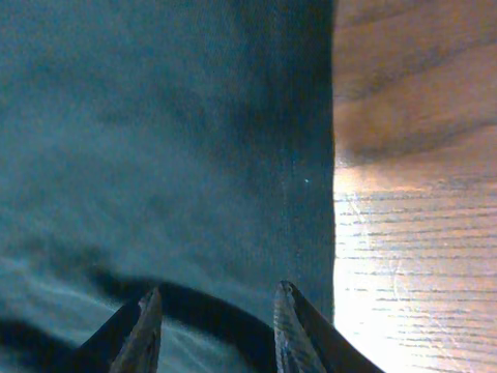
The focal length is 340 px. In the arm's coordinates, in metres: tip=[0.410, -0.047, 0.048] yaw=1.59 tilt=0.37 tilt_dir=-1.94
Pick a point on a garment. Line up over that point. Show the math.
Garment: at (112, 138)
Spot straight below the gripper: (263, 228)
Offset right in the picture ≈ -0.075 m
Offset up in the picture ≈ 0.035 m
Picture right, in the arm's axes = (cos(yaw), sin(yaw)) = (cos(1.59), sin(1.59)) = (-0.019, 1.000)
Picture up, in the arm's axes = (-sin(yaw), cos(yaw)) = (-1.000, -0.019)
Move = offset right × picture right + offset up × picture up = -0.075 × (-0.019, 1.000) + 0.035 × (-1.000, -0.019) = (-0.034, -0.076) m
Goal = tip + move = (0.410, -0.047) + (-0.034, -0.076) = (0.376, -0.123) m
Distance to move = √((-0.034)² + (-0.076)²) = 0.083 m
Lined up before moving (within 0.02 m)? 0.083 ≥ 0.02, so no
